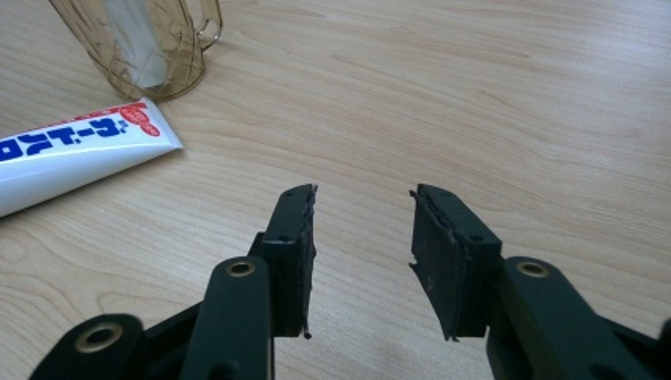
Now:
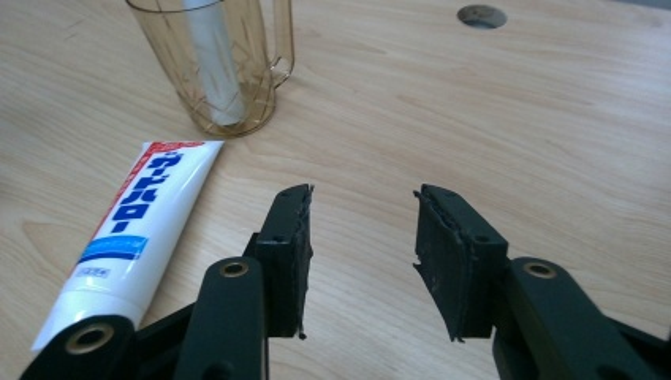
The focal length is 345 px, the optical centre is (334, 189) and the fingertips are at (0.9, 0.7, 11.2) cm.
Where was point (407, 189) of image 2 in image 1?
[334, 142]
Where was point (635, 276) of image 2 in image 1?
[562, 214]
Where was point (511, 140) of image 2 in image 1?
[446, 92]
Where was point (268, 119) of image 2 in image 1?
[195, 83]
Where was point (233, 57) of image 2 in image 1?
[152, 20]
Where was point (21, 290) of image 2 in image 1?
out of view
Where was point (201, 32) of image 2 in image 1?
out of view
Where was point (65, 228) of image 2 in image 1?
out of view
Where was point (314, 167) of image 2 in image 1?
[238, 126]
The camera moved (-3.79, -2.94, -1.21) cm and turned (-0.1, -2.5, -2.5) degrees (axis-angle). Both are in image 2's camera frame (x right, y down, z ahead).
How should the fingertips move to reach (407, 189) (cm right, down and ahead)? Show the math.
In image 1: (334, 142)
Lens distortion: small
Without the rotation = (334, 142) rotated by (0.1, 2.5, 2.5) degrees = (351, 142)
Parallax in x = 351 - 407 = -56 px
Pixels from centre = 351 - 334 = 17 px
Depth = (focal length · move right - pixels from centre · move ahead) / parallax = (345 · (-3.79) - 17 · (-1.21)) / (-56) = (-1307.55 - (-20.57)) / (-56) = -1286.98 / (-56) = 23.0 cm
Right of the camera = (x - centre x) · depth / focal length = (407 - 334) · 23.0 / 345 = 4.9 cm
Down from the camera = (y - centre y) · depth / focal length = (189 - 189) · 23.0 / 345 = 0.0 cm
Offset = (right, down, depth) - fingertips = (4.9, 0.0, 23.0) - (0.9, 0.7, 11.2) = (4.0, -0.7, 11.8) cm
Between the fingers? no
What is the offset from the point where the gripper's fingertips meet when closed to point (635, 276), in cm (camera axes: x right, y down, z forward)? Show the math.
In image 1: (562, 214)
Lens distortion: small
Without the rotation = (562, 214) rotated by (0.1, 2.5, 2.5) degrees = (583, 225)
Parallax in x = 583 - 635 = -52 px
Pixels from centre = 583 - 334 = 249 px
Depth = (focal length · move right - pixels from centre · move ahead) / parallax = (345 · (-3.79) - 249 · (-1.21)) / (-52) = (-1307.55 - (-301.29)) / (-52) = -1006.26 / (-52) = 19.4 cm
Right of the camera ≈ 17.1 cm
Down from the camera ≈ 4.9 cm
Offset = (right, down, depth) - fingertips = (17.1, 4.9, 19.4) - (0.9, 0.7, 11.2) = (16.2, 4.2, 8.2) cm
Between the fingers? no
